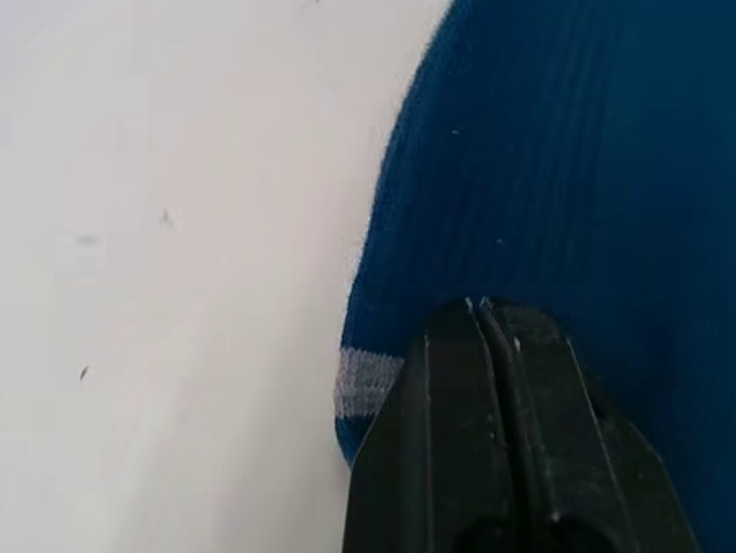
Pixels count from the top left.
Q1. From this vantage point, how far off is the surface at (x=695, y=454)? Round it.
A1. 3 inches

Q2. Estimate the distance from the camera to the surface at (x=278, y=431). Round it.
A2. 4 inches

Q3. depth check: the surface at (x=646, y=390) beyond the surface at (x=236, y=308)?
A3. No

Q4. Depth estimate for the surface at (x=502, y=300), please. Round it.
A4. 4 inches

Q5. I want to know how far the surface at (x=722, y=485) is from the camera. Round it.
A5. 3 inches

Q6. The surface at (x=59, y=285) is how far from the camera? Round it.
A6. 5 inches

